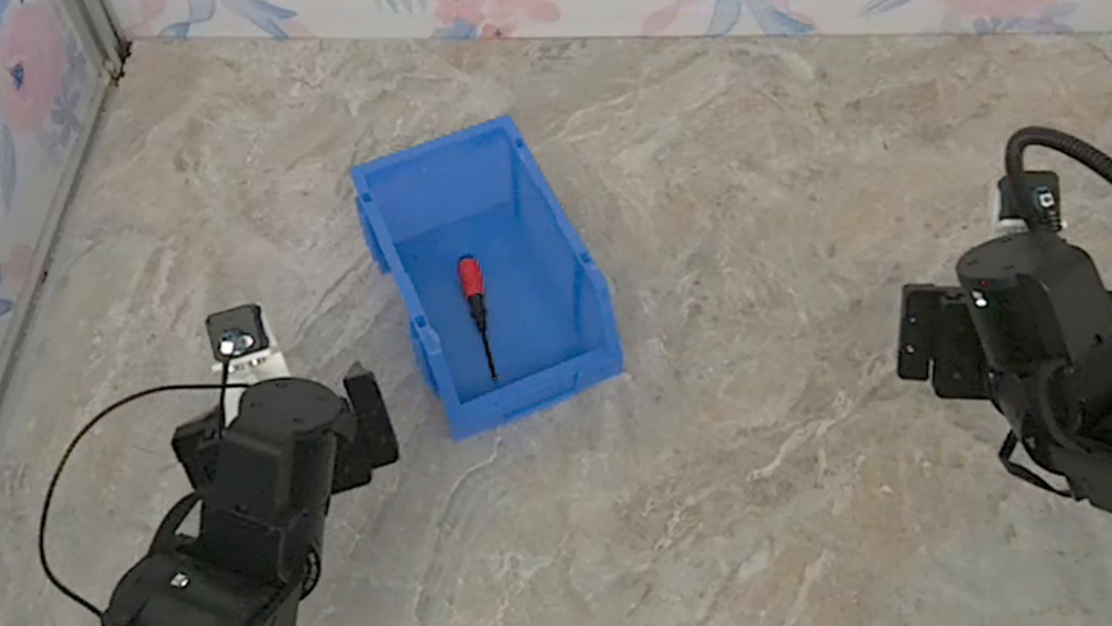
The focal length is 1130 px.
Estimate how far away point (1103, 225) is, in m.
1.077
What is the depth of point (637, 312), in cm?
102.3
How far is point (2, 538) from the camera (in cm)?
89.5
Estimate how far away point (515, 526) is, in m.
0.900
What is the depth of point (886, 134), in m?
1.149
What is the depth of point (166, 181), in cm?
111.7
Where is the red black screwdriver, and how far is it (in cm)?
(473, 278), 102.3 cm
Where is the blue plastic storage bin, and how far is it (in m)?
(480, 190), 1.051 m
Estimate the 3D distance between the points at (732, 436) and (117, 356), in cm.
54.0
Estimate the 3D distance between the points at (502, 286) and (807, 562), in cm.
35.4
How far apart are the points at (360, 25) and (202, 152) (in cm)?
22.2
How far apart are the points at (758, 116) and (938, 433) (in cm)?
37.0
